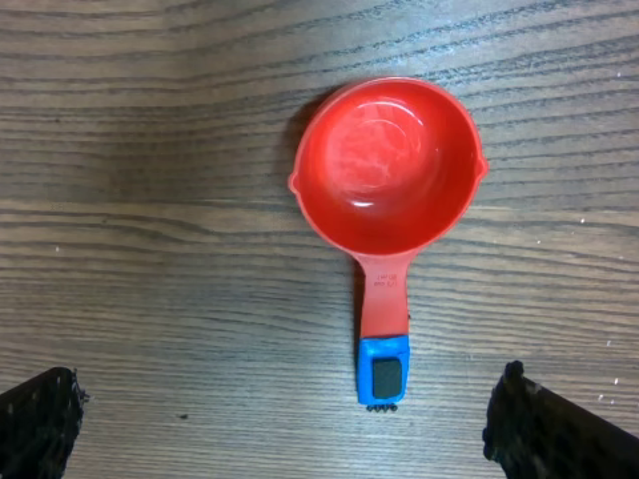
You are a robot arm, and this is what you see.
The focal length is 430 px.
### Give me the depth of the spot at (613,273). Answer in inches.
8 inches

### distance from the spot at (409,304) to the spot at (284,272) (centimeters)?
6 centimeters

